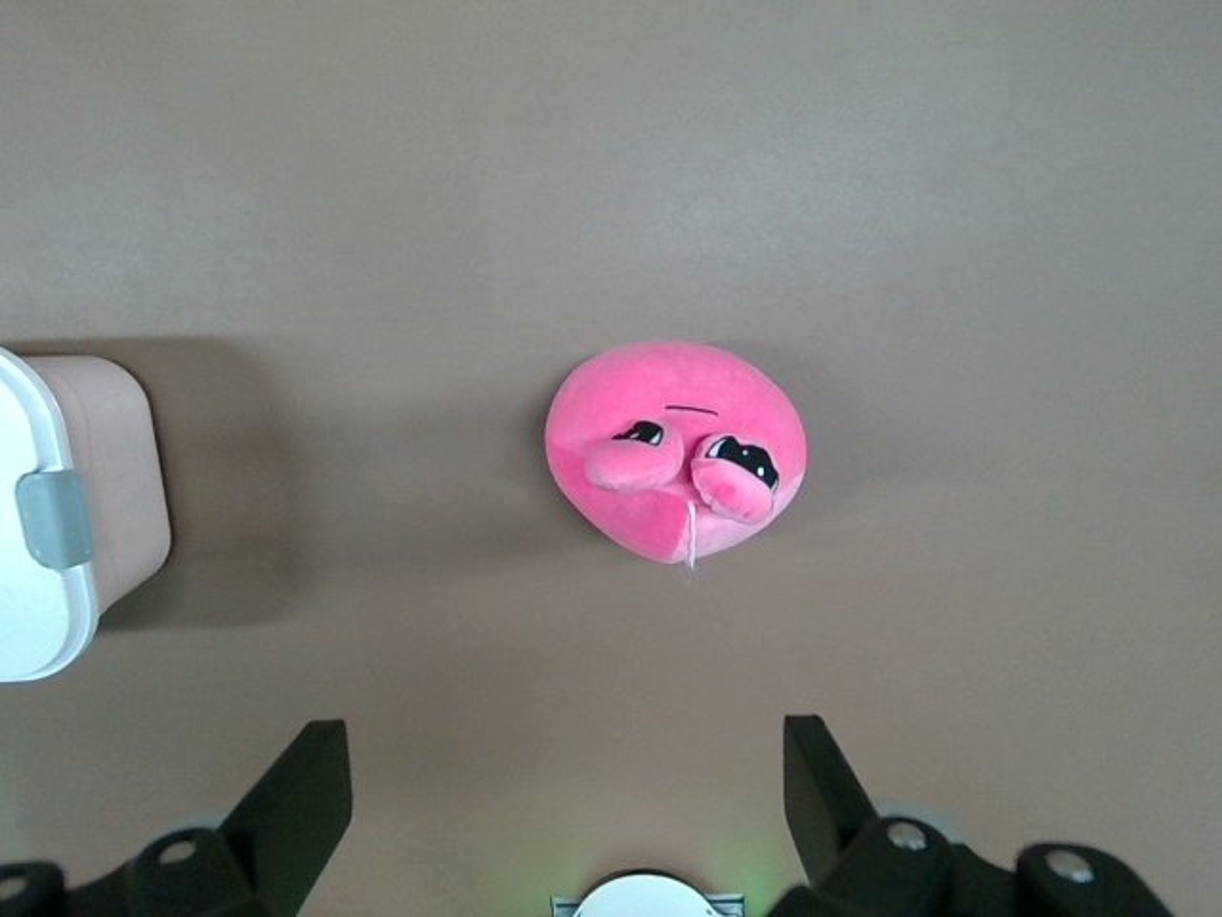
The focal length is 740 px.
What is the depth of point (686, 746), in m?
0.670
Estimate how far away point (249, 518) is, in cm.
63.4
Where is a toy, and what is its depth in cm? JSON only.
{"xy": [676, 444], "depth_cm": 44.4}
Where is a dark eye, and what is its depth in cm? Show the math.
Position in the image: (749, 457)
Edge pixels: (715, 441), (778, 475)
Apparent size = sqrt((778 - 715)^2 + (475 - 441)^2) = 72 px
True size: about 4.4 cm
Depth = focal length * true size / apparent size = 740 * 4.4 / 72 = 45.2 cm
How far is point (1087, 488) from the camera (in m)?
0.602
